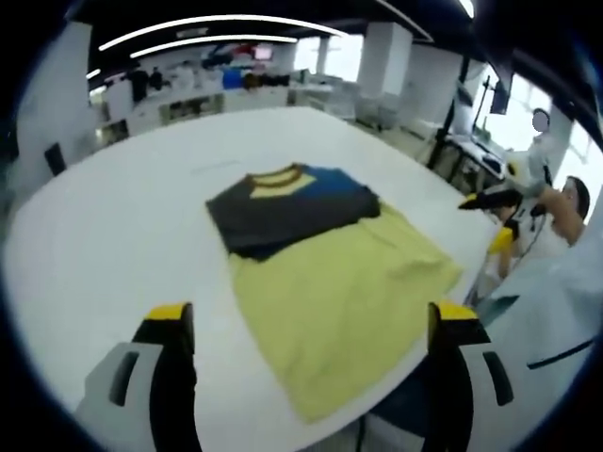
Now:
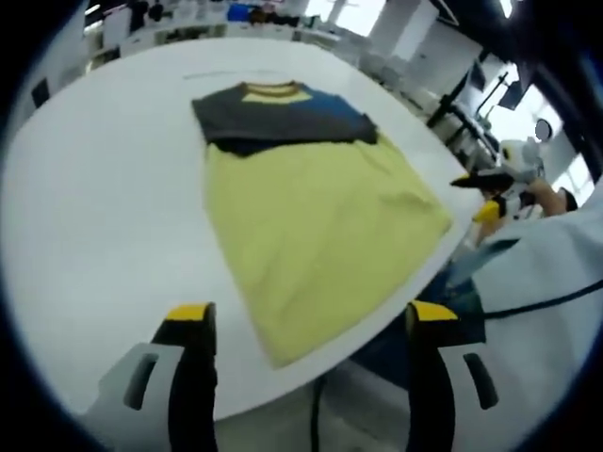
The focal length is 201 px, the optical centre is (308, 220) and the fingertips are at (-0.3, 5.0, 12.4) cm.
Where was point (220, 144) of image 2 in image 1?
[241, 252]
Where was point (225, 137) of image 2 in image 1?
[246, 246]
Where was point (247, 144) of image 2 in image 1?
[265, 249]
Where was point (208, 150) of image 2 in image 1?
[230, 259]
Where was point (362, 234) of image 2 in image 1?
[373, 314]
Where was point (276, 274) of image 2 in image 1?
[302, 358]
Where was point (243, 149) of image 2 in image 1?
[261, 253]
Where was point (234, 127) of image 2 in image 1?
[251, 232]
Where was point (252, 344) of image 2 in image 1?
[285, 408]
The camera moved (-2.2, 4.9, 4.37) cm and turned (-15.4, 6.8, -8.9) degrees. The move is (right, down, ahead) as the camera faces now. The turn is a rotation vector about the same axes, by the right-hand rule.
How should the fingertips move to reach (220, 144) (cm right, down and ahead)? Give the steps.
In image 1: (241, 252)
Lens distortion: too large to triangulate
Depth by eye ~ 21.6 cm
Right of the camera ~ -10.7 cm
Down from the camera ~ -9.2 cm
Offset = (right, down, depth) - fingertips = (-10.7, -9.2, 21.6) - (-0.3, 5.0, 12.4) = (-10.4, -14.2, 9.2) cm
If I closed now, would that point be between the fingertips? no
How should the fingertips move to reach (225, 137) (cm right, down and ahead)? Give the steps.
In image 1: (246, 246)
Lens distortion: too large to triangulate
Depth by eye ~ 21.5 cm
Right of the camera ~ -10.1 cm
Down from the camera ~ -10.0 cm
Offset = (right, down, depth) - fingertips = (-10.1, -10.0, 21.5) - (-0.3, 5.0, 12.4) = (-9.8, -15.0, 9.1) cm
If I closed now, would that point be between the fingertips? no
